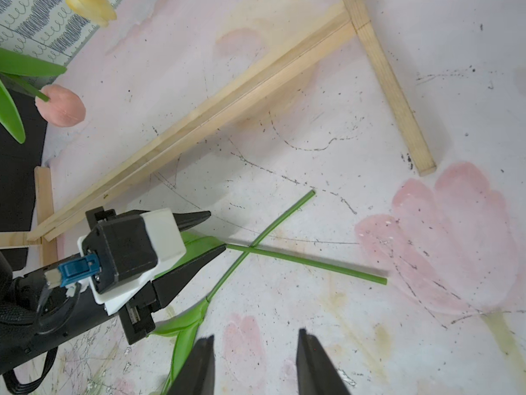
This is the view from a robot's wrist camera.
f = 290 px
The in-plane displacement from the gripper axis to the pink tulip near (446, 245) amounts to 6 inches to the right and 2 inches down.
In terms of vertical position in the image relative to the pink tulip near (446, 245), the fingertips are further down.
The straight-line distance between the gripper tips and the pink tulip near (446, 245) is 7 inches.
